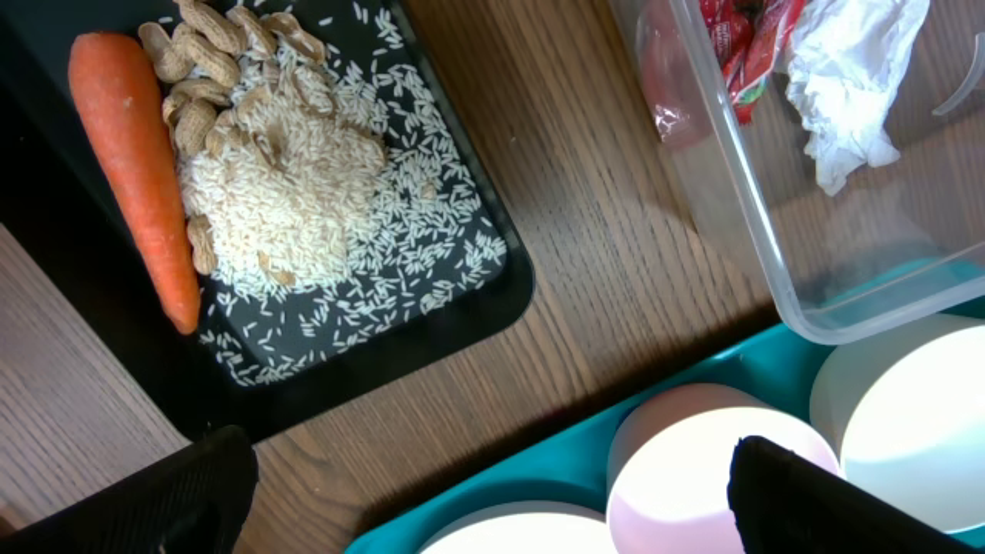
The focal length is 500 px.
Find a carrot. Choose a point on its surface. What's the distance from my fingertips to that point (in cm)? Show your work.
Where the fingertips would meet: pixel (489, 455), depth ≈ 9.5 cm
Carrot: pixel (111, 70), depth ≈ 19.6 cm
Forward = object depth − fingertip depth = 19.6 − 9.5 = 10.1 cm
Right of the fingertips ≈ -15.1 cm
Down from the fingertips ≈ -11.6 cm
Distance = √(forward² + right² + down²) = √(10.1² + (-15.1)² + (-11.6)²) = 21.6 cm
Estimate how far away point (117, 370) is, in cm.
27.2
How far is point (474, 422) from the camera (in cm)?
29.0
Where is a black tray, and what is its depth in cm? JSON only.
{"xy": [59, 214], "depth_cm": 22.4}
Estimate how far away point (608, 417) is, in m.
0.280
